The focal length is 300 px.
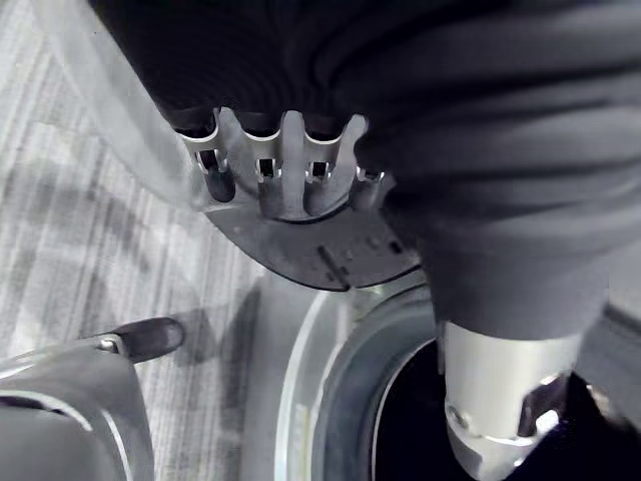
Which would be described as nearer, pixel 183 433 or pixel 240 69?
pixel 240 69

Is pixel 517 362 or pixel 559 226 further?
pixel 517 362

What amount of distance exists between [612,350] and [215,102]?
184 mm

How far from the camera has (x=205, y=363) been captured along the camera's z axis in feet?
1.86

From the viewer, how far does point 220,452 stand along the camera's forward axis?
544mm

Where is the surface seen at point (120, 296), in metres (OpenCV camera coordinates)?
(-0.365, 0.080, 0.537)

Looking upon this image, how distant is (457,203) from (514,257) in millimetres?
16

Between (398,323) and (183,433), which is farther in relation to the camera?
(183,433)

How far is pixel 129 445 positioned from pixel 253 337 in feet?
1.51

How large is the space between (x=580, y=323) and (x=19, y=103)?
83.3cm

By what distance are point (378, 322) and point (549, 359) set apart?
23.3cm

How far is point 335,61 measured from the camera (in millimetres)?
60

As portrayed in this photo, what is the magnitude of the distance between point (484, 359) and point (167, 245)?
1.994 ft

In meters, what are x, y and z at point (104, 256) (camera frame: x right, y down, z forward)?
(-0.396, 0.010, 0.540)

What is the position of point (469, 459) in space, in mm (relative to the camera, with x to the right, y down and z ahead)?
(57, 84, 122)

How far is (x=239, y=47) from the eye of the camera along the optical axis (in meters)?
0.07

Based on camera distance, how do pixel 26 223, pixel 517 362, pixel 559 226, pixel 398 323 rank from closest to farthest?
1. pixel 559 226
2. pixel 517 362
3. pixel 398 323
4. pixel 26 223

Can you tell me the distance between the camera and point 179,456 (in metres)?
0.52

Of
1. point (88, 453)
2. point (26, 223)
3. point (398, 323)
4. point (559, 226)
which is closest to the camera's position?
point (559, 226)

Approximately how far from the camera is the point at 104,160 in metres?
0.57

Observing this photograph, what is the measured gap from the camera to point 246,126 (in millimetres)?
132

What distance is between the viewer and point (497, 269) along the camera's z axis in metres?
0.07

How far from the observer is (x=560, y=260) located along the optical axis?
2.43 inches
